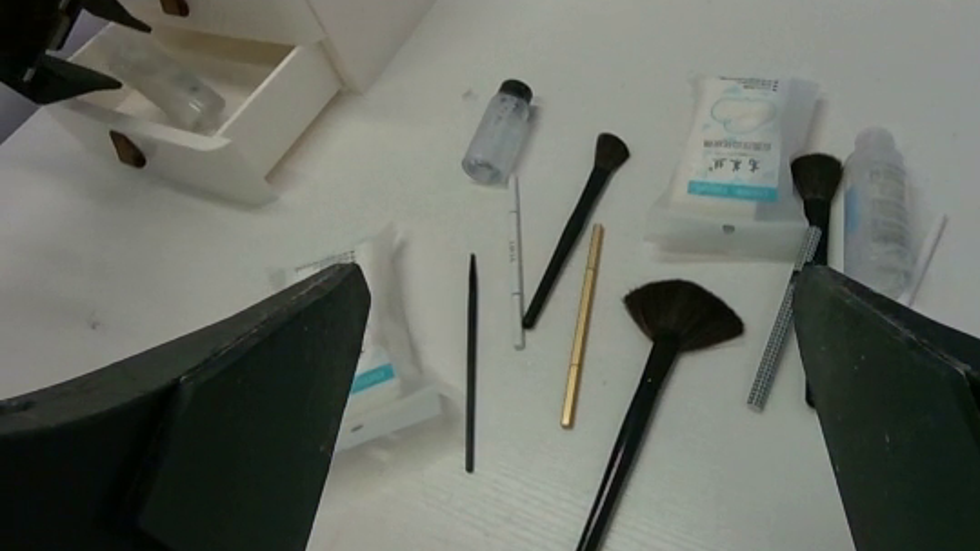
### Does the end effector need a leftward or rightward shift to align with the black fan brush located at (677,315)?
right

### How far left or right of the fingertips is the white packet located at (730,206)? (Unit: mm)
right 104 millimeters

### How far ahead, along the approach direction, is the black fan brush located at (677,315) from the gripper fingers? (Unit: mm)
159 millimeters

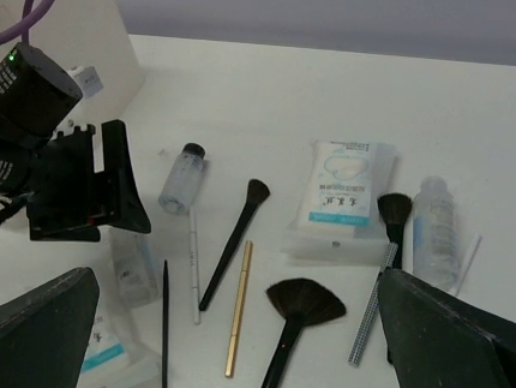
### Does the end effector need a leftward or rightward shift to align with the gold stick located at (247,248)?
right

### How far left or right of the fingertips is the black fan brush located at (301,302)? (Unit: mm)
right 65 millimeters

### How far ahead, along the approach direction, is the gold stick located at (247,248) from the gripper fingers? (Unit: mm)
231 millimeters

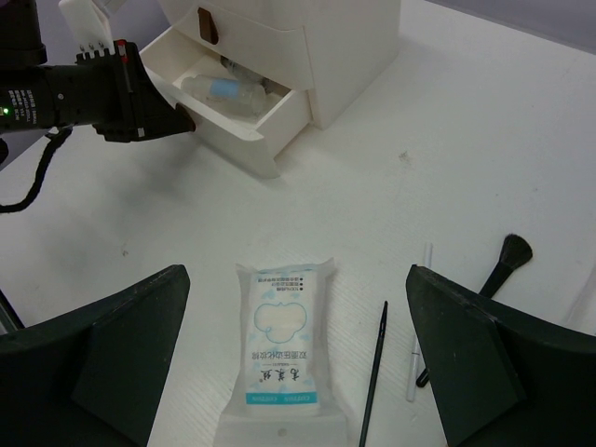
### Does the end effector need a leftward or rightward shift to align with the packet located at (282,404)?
left

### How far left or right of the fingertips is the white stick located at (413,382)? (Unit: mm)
right 105 millimeters

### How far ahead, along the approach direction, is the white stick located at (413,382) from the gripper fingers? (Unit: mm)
24 millimeters

